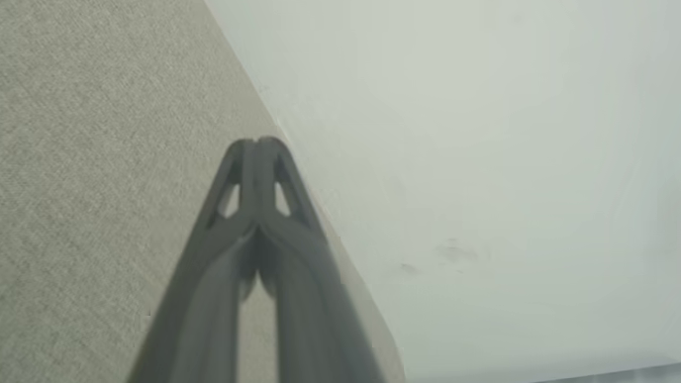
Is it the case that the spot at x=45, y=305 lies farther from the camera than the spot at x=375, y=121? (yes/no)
No
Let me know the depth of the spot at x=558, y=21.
649 millimeters
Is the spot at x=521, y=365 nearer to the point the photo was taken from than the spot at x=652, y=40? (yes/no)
No
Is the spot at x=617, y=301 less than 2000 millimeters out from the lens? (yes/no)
Yes
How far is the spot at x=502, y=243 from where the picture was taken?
940 millimeters
